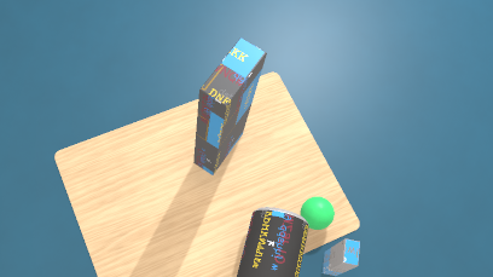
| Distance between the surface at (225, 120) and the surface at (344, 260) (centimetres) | 19.3 cm |
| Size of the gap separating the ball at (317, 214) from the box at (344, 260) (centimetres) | 2.4 cm |
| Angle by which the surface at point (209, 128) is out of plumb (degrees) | 0° |
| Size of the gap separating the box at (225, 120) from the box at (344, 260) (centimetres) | 16.4 cm |
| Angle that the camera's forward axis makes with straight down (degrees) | 25° |
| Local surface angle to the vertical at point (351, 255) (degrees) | 89° |
